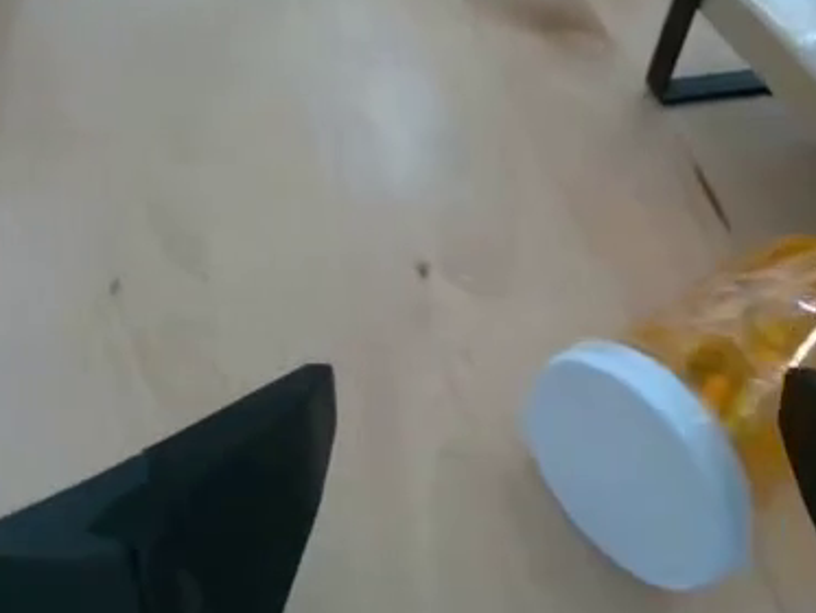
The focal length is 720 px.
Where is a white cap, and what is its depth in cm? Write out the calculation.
Location: (624, 434)
Endpoints: (545, 369), (742, 566)
Size in the image = sqrt((742 - 545)^2 + (566 - 369)^2) = 279 px
Physical size: about 4.4 cm
Depth = focal length * physical size / size in the image = 720 * 4.4 / 279 = 11.4 cm
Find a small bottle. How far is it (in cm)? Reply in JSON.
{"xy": [655, 401], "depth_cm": 10.9}
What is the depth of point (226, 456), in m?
0.073
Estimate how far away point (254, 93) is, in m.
0.210
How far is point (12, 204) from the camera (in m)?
0.174
